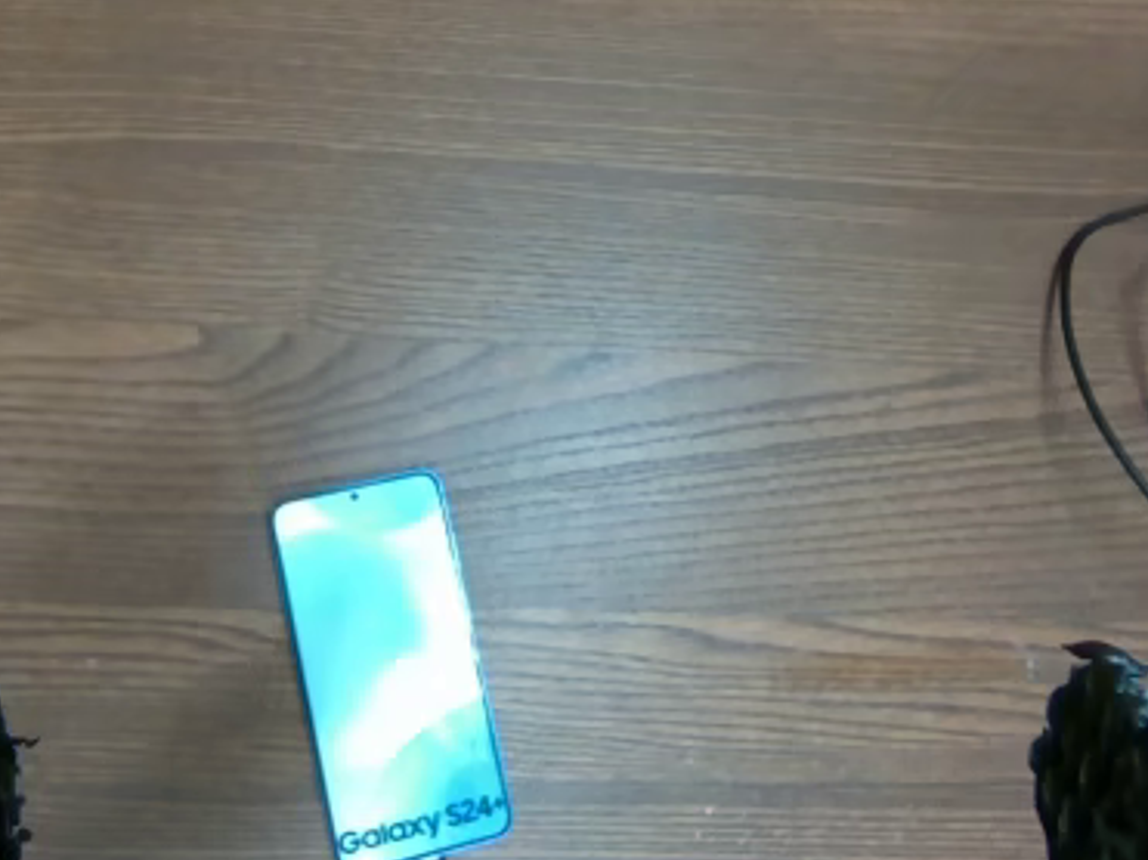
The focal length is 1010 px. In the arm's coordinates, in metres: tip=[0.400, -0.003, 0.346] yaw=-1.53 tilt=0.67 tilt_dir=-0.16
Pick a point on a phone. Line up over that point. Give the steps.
Phone: pixel (375, 592)
Where the gripper would land: (369, 608)
Error right in the picture ≈ 0.002 m
Error up in the picture ≈ 0.007 m
Picture right, in the arm's axes = (cos(yaw), sin(yaw)) = (cos(-1.53), sin(-1.53)) = (0.041, -0.999)
Picture up, in the arm's axes = (-sin(yaw), cos(yaw)) = (0.999, 0.041)
Move = error right · picture right + error up · picture up = 0.002 · (0.041, -0.999) + 0.007 · (0.999, 0.041) = (0.007, -0.002) m
New position = tip + move = (0.400, -0.003) + (0.007, -0.002) = (0.407, -0.005) m
Length of the move = √(0.007² + (-0.002)²) = 0.007 m
Already lined up (within 0.02 m)? 0.007 < 0.02, so yes
